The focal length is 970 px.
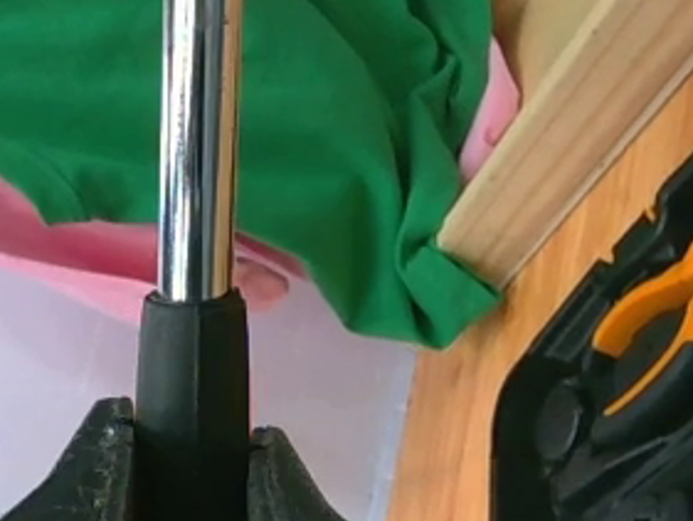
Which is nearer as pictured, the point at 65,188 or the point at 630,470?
the point at 630,470

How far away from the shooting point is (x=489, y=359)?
0.610 m

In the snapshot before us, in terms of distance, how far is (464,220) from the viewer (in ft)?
1.875

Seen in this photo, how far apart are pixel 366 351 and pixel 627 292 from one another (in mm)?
354

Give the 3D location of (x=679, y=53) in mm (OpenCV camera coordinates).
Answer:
(150, -94, 470)

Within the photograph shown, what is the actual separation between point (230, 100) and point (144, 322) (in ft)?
0.102

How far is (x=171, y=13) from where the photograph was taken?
4.76 inches

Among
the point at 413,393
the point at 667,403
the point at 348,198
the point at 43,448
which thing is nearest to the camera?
the point at 667,403

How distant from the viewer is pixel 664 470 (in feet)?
1.267

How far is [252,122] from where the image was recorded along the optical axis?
0.575 m

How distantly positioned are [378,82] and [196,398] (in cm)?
54.4

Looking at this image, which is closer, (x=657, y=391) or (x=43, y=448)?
(x=657, y=391)

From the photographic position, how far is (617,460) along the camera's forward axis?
0.404 metres

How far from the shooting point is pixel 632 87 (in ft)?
1.604

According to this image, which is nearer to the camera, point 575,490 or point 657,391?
point 657,391

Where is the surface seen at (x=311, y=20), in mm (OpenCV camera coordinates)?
(-24, -150, 619)

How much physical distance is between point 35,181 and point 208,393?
42.6 cm

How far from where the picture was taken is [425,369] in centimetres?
71.7

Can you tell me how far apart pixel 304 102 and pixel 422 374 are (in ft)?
0.773

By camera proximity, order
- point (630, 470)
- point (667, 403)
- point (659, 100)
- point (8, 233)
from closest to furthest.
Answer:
point (667, 403)
point (630, 470)
point (659, 100)
point (8, 233)

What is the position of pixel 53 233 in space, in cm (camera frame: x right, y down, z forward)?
(-16.9, -1.6, 54.0)

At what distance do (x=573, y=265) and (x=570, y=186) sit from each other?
1.68 inches

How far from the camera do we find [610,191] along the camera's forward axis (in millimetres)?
524
